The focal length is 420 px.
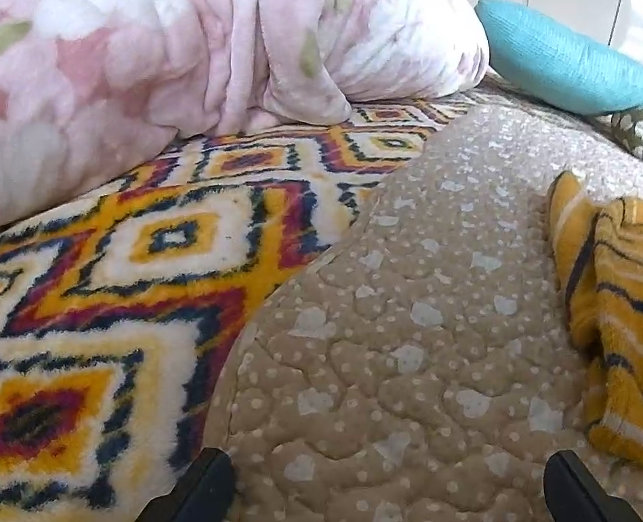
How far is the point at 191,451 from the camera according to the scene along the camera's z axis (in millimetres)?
120

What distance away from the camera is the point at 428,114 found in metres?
0.537

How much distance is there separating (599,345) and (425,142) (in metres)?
0.298

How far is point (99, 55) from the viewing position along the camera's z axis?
0.735 ft

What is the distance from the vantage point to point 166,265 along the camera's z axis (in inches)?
8.04

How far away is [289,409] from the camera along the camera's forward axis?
0.127 m

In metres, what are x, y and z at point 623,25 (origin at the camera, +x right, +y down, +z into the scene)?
(1.353, -1.255, 1.401)

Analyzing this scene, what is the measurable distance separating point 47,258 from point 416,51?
0.430 m

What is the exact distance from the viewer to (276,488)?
4.03 inches

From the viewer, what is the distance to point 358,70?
422 mm

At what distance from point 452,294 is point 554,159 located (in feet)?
1.066

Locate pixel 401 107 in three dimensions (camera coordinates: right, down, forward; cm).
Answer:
(10.3, -21.8, 55.3)

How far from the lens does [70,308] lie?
17.5 centimetres

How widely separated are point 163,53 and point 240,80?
8.8 centimetres

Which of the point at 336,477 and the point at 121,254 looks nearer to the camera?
the point at 336,477

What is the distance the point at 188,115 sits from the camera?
338mm

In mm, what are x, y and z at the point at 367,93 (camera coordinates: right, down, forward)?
(50, -213, 495)

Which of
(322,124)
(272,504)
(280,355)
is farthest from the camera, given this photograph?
(322,124)

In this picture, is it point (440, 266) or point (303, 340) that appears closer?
point (303, 340)

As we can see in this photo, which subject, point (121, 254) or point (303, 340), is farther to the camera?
point (121, 254)

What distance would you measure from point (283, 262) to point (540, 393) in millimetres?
133

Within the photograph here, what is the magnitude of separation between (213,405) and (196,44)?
0.276 m

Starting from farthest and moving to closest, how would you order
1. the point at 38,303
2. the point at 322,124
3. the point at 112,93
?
1. the point at 322,124
2. the point at 112,93
3. the point at 38,303
